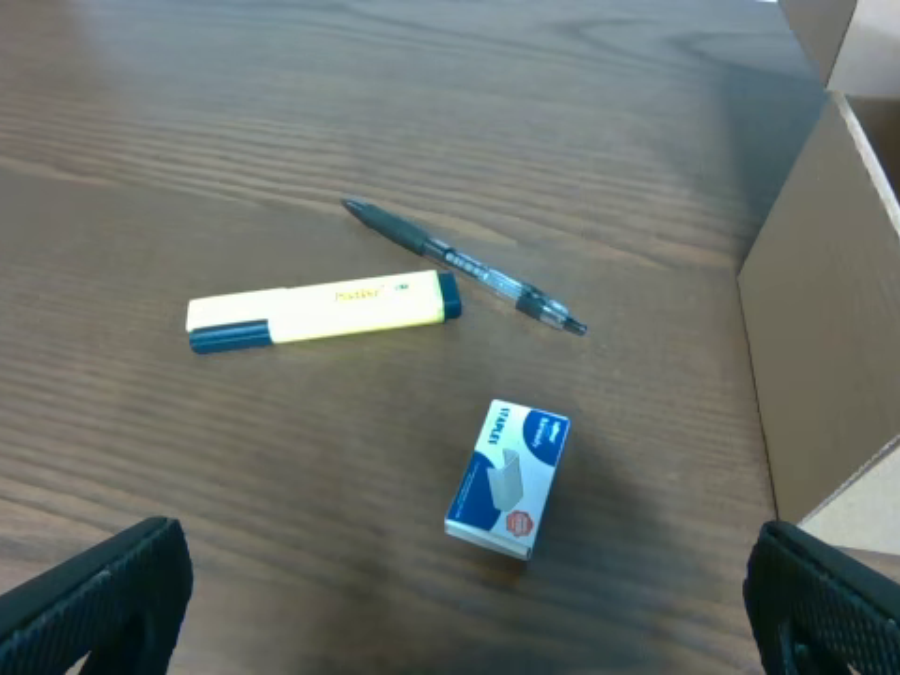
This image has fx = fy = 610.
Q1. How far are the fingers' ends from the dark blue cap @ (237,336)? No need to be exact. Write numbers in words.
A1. nineteen centimetres

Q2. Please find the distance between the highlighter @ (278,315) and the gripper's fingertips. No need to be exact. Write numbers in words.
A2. nineteen centimetres

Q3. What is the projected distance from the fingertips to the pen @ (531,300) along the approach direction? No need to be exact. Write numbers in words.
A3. nineteen centimetres

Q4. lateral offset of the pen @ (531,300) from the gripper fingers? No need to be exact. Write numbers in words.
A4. right: three centimetres

